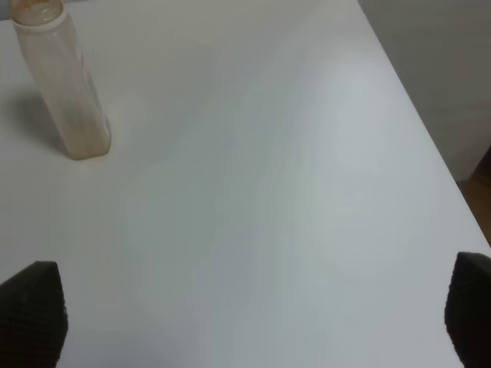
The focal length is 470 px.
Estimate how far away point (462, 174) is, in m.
1.354
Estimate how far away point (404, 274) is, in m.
0.391
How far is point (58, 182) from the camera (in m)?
0.445
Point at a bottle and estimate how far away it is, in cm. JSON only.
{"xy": [66, 84], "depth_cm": 39.8}
